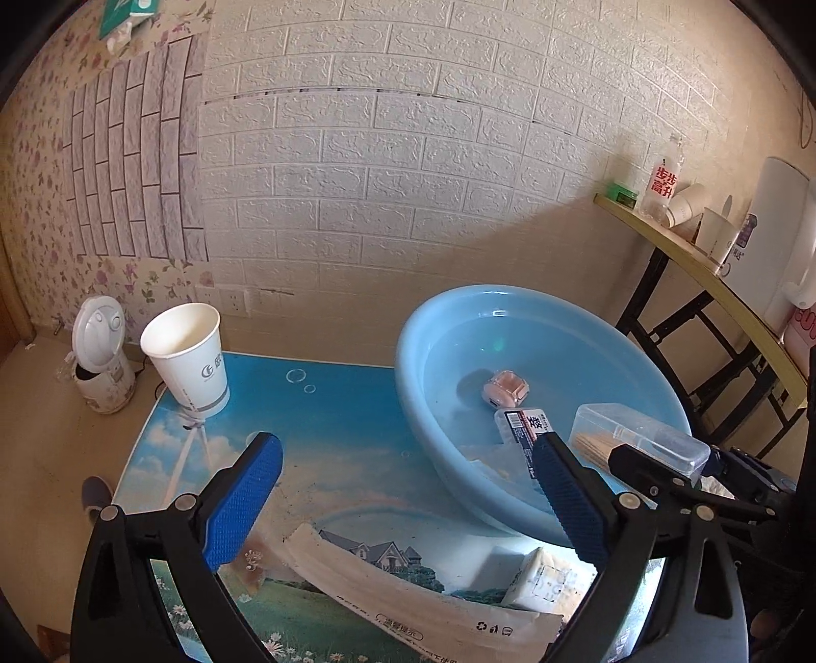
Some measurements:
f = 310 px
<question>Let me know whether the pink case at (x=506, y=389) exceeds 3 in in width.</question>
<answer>no</answer>
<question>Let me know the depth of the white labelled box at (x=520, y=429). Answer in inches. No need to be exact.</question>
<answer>approx. 10 in</answer>
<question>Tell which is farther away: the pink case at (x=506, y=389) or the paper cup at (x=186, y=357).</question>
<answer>the pink case</answer>
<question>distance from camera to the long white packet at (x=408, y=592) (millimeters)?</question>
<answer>approx. 137 mm</answer>
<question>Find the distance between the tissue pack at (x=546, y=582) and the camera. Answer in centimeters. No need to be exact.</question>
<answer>approx. 15 cm</answer>
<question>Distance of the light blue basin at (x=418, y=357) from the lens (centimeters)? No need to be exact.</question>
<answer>approx. 21 cm</answer>
